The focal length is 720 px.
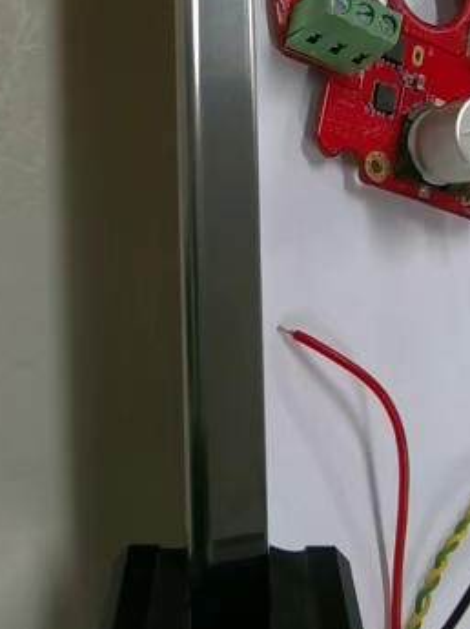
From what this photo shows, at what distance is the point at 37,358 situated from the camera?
0.381 feet

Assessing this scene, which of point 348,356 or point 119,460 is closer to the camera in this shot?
point 119,460

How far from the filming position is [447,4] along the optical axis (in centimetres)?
15.1

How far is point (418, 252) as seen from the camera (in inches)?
6.37

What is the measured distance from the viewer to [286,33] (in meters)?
0.135

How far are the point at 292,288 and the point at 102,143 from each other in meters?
0.049

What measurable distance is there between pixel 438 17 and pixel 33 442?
0.390 ft

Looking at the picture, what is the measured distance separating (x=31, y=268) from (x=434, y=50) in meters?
0.096

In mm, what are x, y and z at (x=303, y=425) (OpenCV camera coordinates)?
(14, 22, 149)

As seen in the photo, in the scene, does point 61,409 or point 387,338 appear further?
point 387,338

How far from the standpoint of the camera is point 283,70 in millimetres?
138

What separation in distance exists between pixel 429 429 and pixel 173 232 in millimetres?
79

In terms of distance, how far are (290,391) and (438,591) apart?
0.064m

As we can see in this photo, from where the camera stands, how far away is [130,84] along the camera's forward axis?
0.120 m

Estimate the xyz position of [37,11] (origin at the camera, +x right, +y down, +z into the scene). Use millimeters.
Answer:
(-32, -48, 110)

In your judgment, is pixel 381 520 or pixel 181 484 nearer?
pixel 181 484

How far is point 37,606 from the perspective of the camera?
4.74 inches

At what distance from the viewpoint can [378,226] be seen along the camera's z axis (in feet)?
0.509

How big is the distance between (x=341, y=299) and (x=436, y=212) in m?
0.034

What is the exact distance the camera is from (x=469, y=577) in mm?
177

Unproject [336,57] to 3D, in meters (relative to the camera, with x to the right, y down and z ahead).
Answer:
(0.020, -0.050, 0.135)
